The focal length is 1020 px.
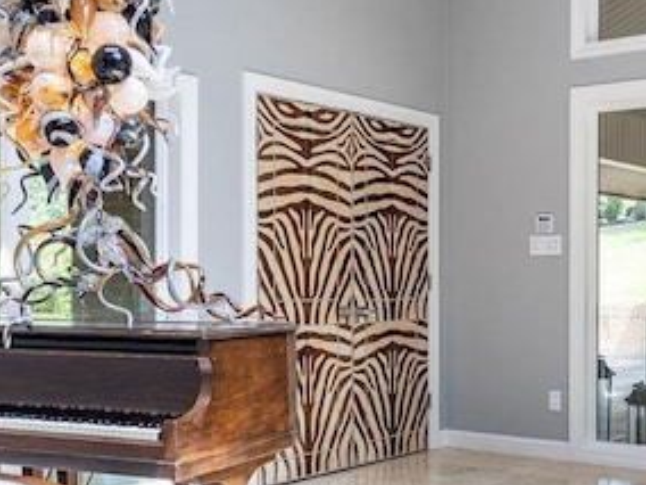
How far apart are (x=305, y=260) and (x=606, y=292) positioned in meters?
1.68

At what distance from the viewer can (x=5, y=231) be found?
4.03m

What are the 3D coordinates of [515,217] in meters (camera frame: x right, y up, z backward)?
(1.11, 0.15, -5.81)

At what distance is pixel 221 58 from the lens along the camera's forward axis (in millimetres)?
4758

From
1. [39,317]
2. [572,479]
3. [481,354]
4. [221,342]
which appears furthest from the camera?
[481,354]

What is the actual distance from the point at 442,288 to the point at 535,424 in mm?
991

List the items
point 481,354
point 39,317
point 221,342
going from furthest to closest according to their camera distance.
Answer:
point 481,354
point 39,317
point 221,342

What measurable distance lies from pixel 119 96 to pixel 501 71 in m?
3.29

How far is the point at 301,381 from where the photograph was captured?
203 inches

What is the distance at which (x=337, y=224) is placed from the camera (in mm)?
5397

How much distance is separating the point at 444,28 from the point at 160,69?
3226 millimetres

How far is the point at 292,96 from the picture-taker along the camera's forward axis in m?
5.12

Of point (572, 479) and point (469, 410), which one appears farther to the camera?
point (469, 410)

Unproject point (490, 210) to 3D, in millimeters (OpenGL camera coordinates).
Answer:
(983, 187, -5932)

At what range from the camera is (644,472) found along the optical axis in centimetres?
518

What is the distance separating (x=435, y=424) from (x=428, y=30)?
7.64ft

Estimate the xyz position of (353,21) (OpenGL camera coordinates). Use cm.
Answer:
(17, 117, -551)

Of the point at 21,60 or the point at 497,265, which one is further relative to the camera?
the point at 497,265

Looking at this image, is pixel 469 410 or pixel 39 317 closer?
pixel 39 317

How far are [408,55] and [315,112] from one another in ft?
2.91

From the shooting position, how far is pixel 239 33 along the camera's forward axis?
15.9 ft

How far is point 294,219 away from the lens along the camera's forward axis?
5.14 m

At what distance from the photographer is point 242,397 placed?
272 cm
